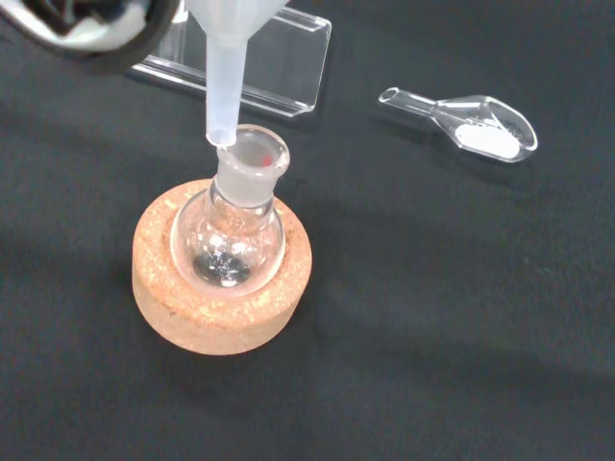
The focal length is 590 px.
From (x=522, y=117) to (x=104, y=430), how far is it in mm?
310

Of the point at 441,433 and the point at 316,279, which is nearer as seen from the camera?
the point at 441,433

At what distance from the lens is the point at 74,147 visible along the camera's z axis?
0.302m

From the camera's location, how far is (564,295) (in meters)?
0.334

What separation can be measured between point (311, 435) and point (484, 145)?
0.225 m

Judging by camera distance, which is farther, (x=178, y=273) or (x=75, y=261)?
(x=75, y=261)

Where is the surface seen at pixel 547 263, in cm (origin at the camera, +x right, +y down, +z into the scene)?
(13.8, 1.9, 34.4)

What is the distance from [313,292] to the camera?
0.291 meters

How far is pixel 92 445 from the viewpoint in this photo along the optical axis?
0.226 metres

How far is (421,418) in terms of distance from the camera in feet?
0.878

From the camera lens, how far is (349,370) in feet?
0.892

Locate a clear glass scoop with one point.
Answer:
(471,123)

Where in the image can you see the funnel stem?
(223, 91)

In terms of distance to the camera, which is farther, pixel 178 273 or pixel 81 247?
pixel 81 247

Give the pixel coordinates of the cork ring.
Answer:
(223, 323)

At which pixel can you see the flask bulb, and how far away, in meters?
(229,242), 0.237 meters

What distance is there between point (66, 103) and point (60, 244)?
0.090 m

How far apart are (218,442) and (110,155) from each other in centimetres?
15.6

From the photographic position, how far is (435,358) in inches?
11.31

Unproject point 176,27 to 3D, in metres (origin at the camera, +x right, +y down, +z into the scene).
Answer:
(-0.084, -0.129, 0.371)

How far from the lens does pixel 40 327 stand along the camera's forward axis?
0.246 meters
